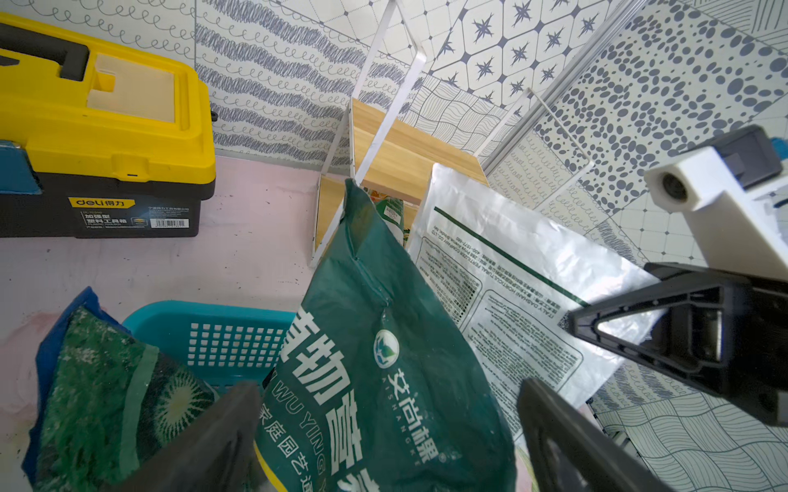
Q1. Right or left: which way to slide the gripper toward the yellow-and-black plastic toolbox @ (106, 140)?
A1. Left

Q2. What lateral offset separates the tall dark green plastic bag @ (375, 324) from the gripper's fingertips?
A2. Left: 0.8 cm

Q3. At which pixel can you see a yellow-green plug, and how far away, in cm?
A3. I'd need a view that shows the yellow-green plug, and this one doesn't.

